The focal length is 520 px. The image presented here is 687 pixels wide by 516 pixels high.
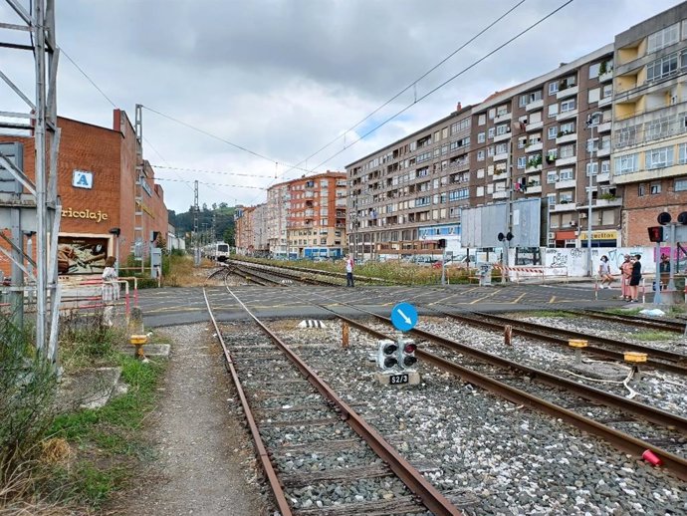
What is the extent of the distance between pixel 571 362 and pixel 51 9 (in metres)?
9.77

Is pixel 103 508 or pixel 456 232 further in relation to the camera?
pixel 456 232

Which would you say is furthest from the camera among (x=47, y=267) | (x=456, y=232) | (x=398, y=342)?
(x=456, y=232)

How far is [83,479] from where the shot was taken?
430 centimetres

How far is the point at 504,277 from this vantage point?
104 feet

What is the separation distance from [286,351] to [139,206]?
35.7 meters

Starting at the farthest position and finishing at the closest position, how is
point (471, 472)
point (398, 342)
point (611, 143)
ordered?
1. point (611, 143)
2. point (398, 342)
3. point (471, 472)

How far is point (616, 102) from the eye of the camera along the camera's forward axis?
47.9 m

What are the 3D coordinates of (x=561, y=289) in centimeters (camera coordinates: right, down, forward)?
(1181, 170, 2816)

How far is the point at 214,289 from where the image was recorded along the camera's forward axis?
2703 centimetres

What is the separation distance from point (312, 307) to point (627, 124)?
4148 cm

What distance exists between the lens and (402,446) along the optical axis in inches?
209

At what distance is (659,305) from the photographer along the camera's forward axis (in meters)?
17.8

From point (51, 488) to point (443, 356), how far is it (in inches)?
289

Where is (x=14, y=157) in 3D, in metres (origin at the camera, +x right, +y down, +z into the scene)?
(-4.26, -1.30, 6.72)

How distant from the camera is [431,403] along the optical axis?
6.86 meters

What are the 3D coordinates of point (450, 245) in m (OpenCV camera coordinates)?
(13.48, -1.57, 65.31)

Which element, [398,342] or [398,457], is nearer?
[398,457]

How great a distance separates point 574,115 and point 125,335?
180ft

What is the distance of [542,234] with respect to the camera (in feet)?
97.6

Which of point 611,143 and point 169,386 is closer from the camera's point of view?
point 169,386

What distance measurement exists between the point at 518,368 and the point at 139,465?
238 inches

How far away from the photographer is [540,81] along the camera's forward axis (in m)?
59.1
